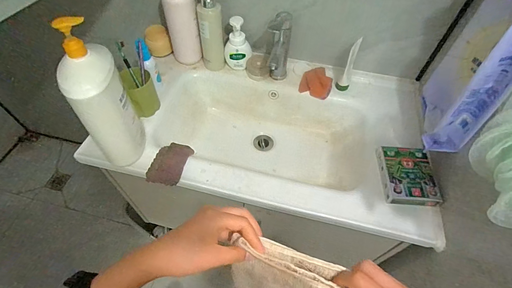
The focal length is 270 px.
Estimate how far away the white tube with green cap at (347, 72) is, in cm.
73.4
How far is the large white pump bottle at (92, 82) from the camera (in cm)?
53.0
